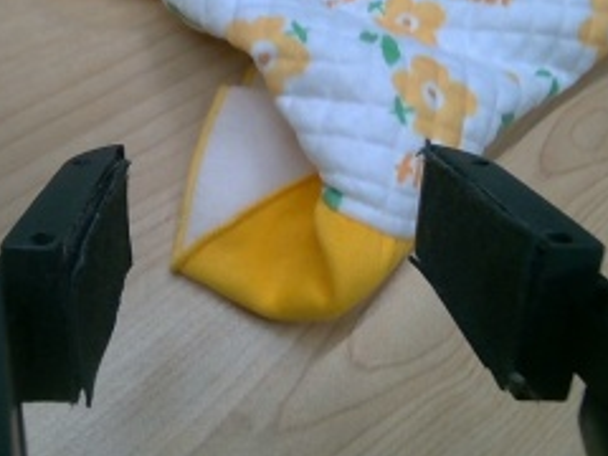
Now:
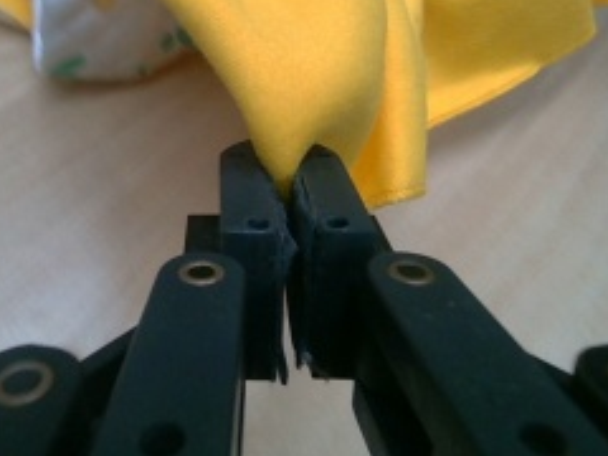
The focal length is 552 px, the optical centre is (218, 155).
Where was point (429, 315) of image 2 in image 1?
on the gripper
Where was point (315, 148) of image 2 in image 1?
moved
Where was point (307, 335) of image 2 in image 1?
on the gripper
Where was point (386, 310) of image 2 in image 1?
on the gripper
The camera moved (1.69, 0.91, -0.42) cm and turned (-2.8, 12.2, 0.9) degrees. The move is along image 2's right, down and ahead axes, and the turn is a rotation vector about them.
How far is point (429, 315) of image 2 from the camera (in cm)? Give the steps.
Match in image 1: it moves with the camera, so can't triangulate
Depth ≈ 6.3 cm
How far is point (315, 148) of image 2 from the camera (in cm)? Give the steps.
Match in image 1: it moved, so can't triangulate
Depth ≈ 10.3 cm
